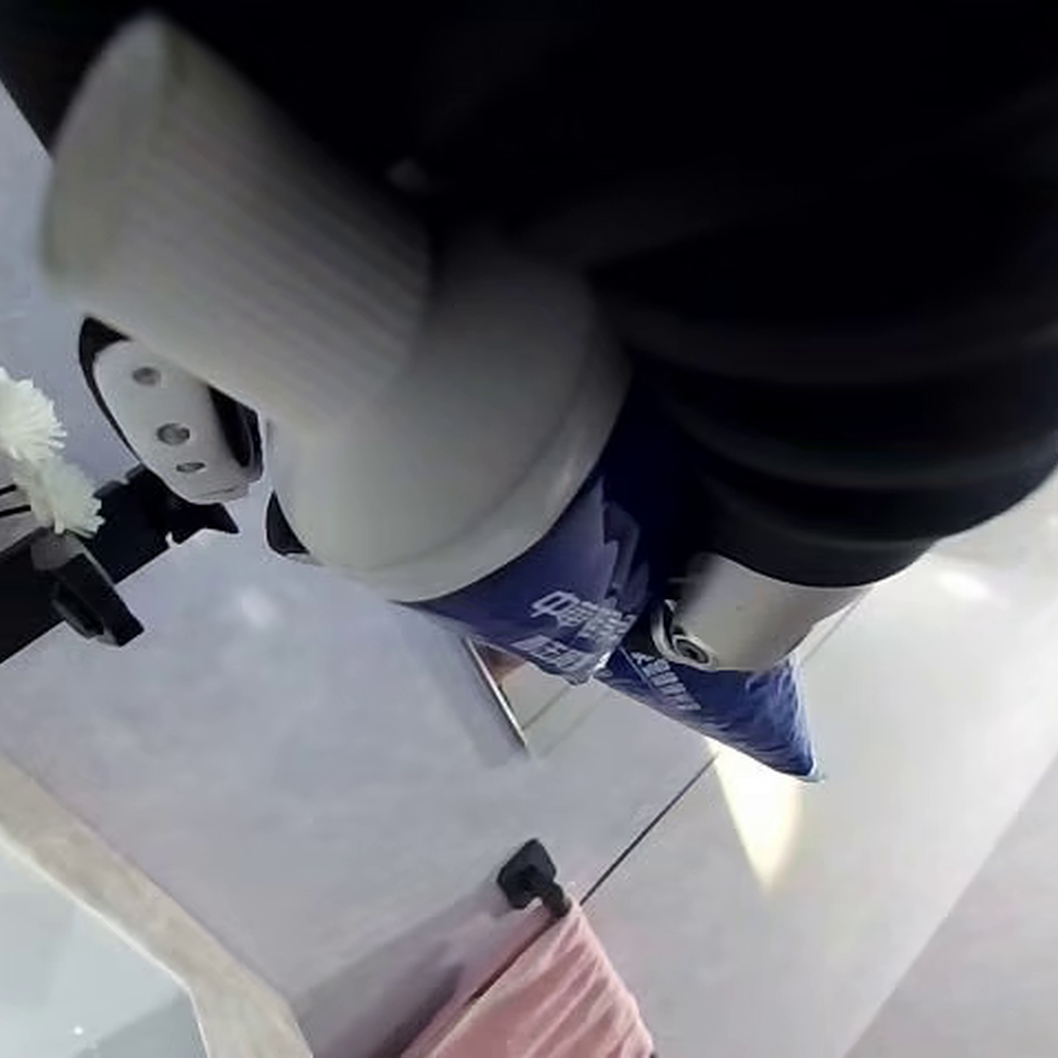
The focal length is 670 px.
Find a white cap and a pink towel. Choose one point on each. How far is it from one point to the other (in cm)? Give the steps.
White cap: pixel (201, 225), depth ~ 5.4 cm
Pink towel: pixel (494, 1023), depth ~ 73.2 cm
Gap across the image ~ 55.1 cm
Depth gap = 73.2 - 5.4 = 67.8 cm
Straight-line distance = sqrt(gap across the image**2 + depth gap**2) = sqrt(55.1**2 + 67.8**2) = 87.4 cm
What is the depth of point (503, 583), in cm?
8.7
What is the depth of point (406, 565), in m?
0.081
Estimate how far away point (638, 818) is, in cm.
84.5
